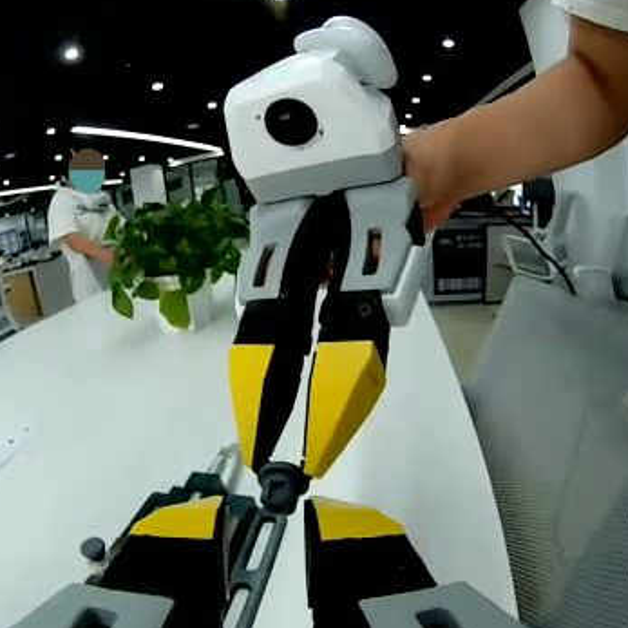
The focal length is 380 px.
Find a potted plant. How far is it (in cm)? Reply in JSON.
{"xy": [176, 248], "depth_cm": 76.4}
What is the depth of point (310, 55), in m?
0.138
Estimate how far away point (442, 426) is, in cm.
39.0
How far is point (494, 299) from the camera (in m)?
2.633
